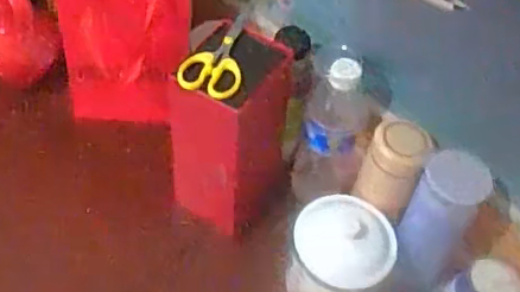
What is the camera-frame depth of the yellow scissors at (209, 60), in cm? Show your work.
Opposite edges: (218, 23), (218, 101)
True size across the view ≈ 8.0 cm
Size in the image = 101 - 23 = 78 px
Focal length ≈ 680 px
Distance from the camera = focal length · true size / size in the image = 680 · 8.0 / 78 = 69.7 cm
